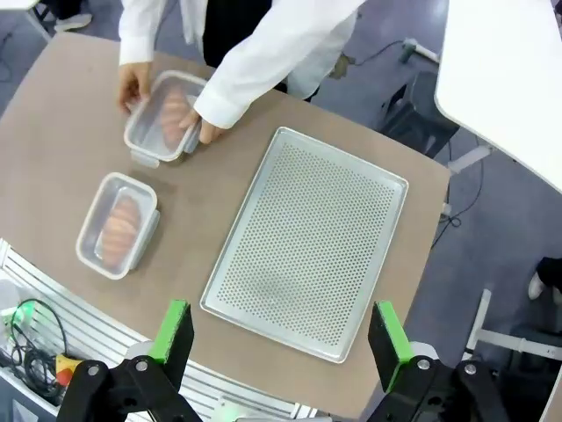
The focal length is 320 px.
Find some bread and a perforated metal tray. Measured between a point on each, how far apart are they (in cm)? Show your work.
Bread: pixel (176, 107), depth ≈ 62.8 cm
Perforated metal tray: pixel (293, 280), depth ≈ 61.4 cm
Offset in the image plane ≈ 43.5 cm
Depth offset = 62.8 - 61.4 = 1.4 cm
Total distance = √(offset in the image plane² + depth offset²) = √(43.5² + 1.4²) = 43.5 cm
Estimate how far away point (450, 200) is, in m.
1.584
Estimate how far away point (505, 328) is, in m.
1.480
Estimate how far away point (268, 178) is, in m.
0.643
